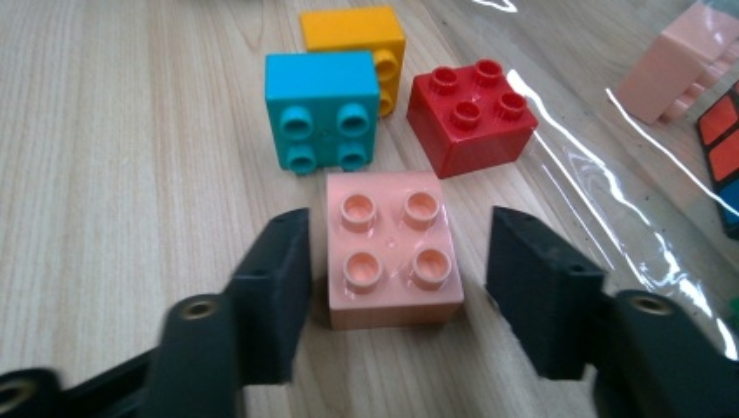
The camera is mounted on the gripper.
Suppose the image is mirrored top-to-bottom; is the pink brick at (393, 272) then positioned lower in it than the yellow brick at (349, 30)?

no

When a scanner sweeps this picture from top to bottom, does it reach the teal brick at (321, 89) later than the pink brick at (393, 272)?

no

